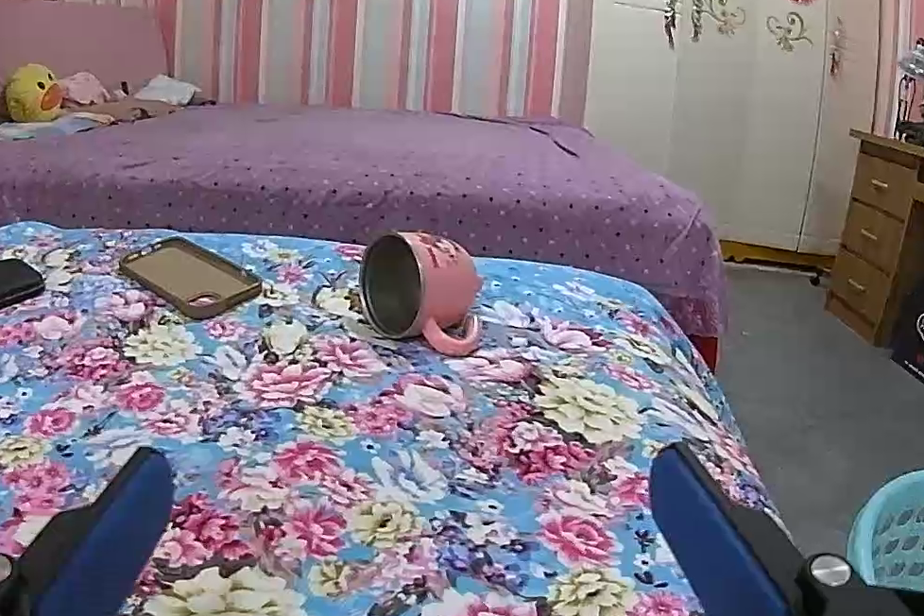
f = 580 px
(1) In the camera's frame, what displacement brings the pink mug at column 419, row 295 to where the brown phone case at column 191, row 275 is? Give left/right, up/down and forward/back. Measure in cm. Use signs: + is left and up and forward.
Solution: 20.1, 1.4, 8.2
(2) Is the pink mug too wide for the robot's fingers, which open to 4 cm? Yes or no?
Solution: Yes.
(3) Would getting the floral cloth at column 313, row 459 to the brown phone case at column 191, row 275 involve moving it closer to the camera or farther from the camera?
Solution: farther
(4) Which way must the floral cloth at column 313, row 459 move to be centred horizontally in the photo, right or left?
Solution: right
(5) Up or down in the image: which way must the brown phone case at column 191, row 275 move to reach the floral cloth at column 313, row 459?
Solution: down
